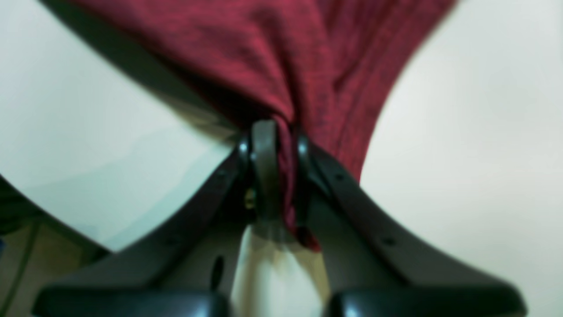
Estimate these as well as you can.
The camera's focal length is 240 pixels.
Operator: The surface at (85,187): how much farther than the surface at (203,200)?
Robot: From the camera, the surface at (85,187) is more distant than the surface at (203,200) by 3.7 cm.
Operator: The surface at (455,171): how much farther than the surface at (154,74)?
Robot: From the camera, the surface at (455,171) is more distant than the surface at (154,74) by 2.1 cm.
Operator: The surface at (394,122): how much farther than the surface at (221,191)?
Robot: From the camera, the surface at (394,122) is more distant than the surface at (221,191) by 5.2 cm.
